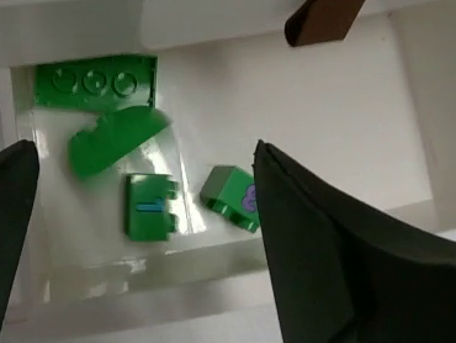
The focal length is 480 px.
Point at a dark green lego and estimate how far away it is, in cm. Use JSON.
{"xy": [149, 222], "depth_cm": 25.0}
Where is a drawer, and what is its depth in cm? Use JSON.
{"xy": [393, 111], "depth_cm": 30.1}
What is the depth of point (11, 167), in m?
0.12
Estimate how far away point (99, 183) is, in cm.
26.9
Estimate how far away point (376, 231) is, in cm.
8.2
